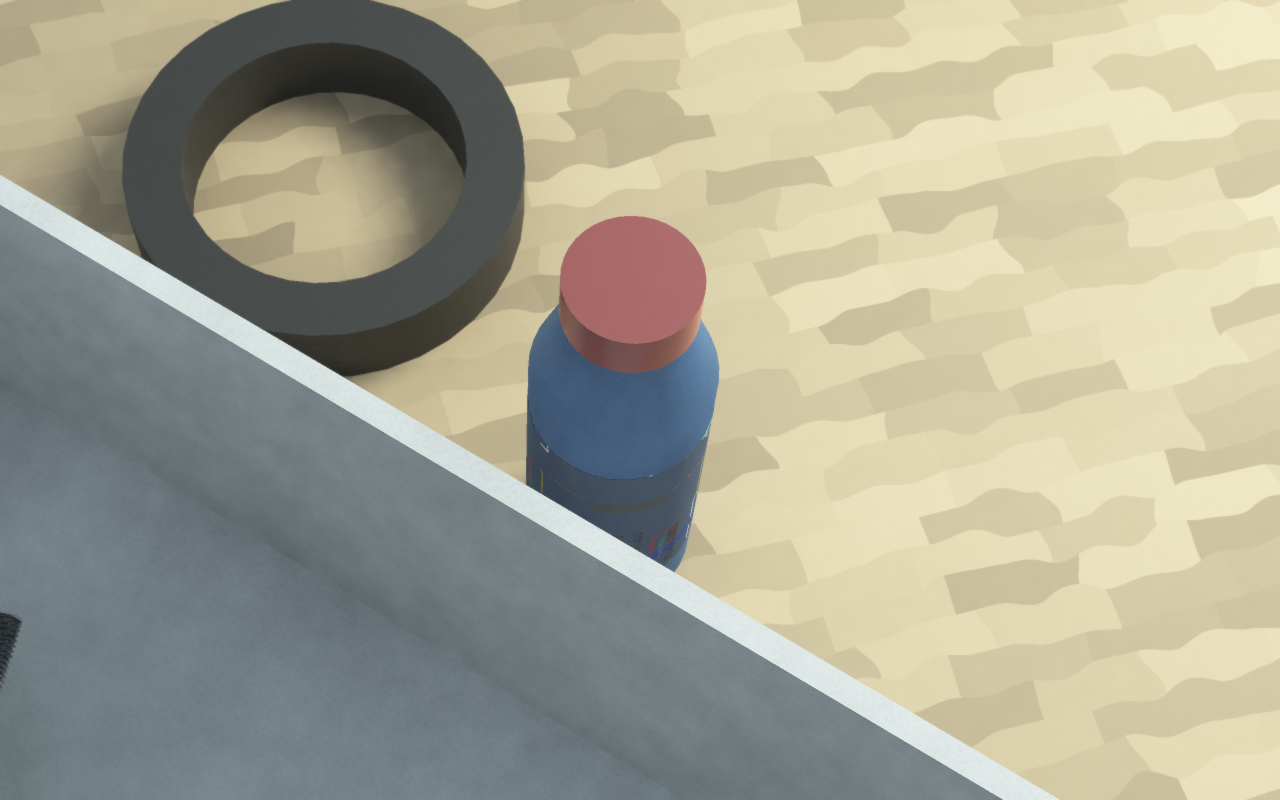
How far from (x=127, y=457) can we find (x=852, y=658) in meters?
0.194

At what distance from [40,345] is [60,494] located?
50mm

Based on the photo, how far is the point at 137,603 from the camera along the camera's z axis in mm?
530

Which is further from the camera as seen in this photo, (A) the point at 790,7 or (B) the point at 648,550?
(A) the point at 790,7

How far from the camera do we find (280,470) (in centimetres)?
48.3

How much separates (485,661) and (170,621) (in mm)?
81

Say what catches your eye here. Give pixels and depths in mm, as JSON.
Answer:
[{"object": "bottle", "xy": [625, 386], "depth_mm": 442}]

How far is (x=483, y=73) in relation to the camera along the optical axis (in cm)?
58.1

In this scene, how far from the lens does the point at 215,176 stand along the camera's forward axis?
59.0 cm

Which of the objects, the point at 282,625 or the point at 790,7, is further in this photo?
the point at 790,7

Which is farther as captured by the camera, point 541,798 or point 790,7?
point 790,7

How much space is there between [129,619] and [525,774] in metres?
0.107

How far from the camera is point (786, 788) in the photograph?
465mm

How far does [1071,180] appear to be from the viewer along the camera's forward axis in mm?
604

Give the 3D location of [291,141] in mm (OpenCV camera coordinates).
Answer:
(-98, -73, 596)

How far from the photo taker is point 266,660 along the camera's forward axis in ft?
1.723

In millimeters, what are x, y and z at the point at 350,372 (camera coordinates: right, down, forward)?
(-77, -7, 562)

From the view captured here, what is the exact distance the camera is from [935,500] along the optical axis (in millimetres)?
558
